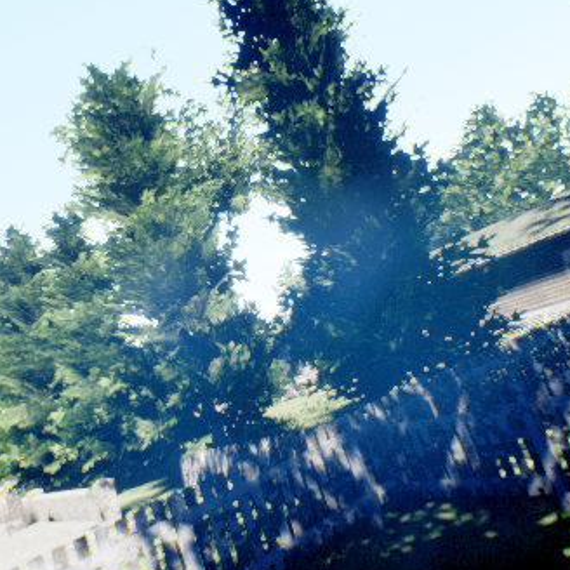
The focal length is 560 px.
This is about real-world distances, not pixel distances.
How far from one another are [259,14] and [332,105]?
2879 mm

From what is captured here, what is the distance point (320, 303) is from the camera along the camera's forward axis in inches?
481

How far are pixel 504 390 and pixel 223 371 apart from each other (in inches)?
376

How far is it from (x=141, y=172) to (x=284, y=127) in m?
6.64

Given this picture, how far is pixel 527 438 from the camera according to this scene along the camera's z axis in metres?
6.46

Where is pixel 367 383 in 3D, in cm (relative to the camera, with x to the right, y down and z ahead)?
(169, 202, 1196)

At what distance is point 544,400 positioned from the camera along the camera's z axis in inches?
244

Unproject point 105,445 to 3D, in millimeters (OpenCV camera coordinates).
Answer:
(-6248, 5484, 19090)

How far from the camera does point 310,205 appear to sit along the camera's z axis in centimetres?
1229

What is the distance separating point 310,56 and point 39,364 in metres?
17.2

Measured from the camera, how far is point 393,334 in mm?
11124

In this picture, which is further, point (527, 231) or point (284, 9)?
point (527, 231)

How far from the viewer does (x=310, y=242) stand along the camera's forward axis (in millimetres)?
13838

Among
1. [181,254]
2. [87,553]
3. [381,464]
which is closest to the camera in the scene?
[87,553]

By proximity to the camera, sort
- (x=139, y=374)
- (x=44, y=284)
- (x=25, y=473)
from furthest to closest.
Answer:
1. (x=44, y=284)
2. (x=25, y=473)
3. (x=139, y=374)

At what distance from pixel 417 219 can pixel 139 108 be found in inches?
389

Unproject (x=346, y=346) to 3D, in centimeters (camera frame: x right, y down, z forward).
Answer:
(130, 130, 1228)

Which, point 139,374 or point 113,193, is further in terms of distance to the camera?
point 113,193

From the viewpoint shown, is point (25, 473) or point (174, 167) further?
point (25, 473)

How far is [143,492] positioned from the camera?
59.3 ft

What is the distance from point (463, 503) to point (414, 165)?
23.6ft

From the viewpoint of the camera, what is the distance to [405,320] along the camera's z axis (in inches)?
414

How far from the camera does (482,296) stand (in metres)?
12.5
